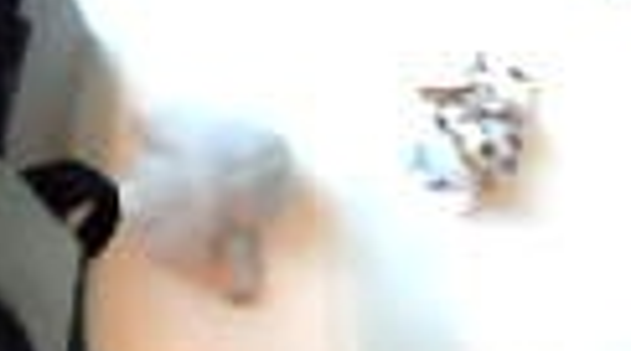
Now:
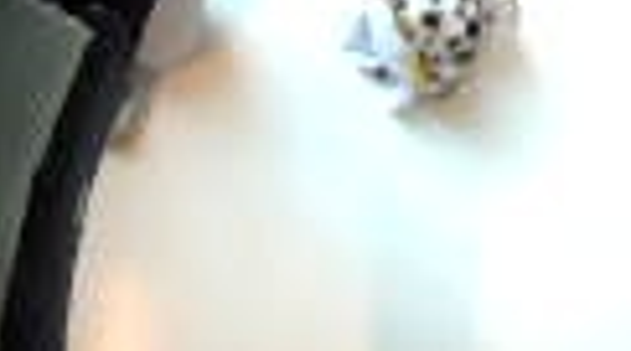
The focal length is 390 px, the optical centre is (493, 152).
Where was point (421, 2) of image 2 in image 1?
[475, 135]
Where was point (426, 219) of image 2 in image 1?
[500, 294]
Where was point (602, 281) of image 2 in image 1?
out of view
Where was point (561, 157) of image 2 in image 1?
[588, 216]
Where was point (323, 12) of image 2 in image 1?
[380, 142]
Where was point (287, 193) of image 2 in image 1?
[393, 301]
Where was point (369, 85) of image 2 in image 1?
[434, 195]
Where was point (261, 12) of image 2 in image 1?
[328, 153]
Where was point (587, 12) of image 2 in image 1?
[585, 80]
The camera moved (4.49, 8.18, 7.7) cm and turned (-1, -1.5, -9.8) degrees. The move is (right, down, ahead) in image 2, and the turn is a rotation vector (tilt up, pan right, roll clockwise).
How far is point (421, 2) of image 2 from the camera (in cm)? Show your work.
In image 1: (475, 135)
Lens distortion: too large to triangulate
Depth by eye ≈ 24.1 cm
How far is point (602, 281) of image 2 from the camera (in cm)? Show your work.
In image 1: out of view, so can't triangulate
Depth by eye ≈ 35.8 cm
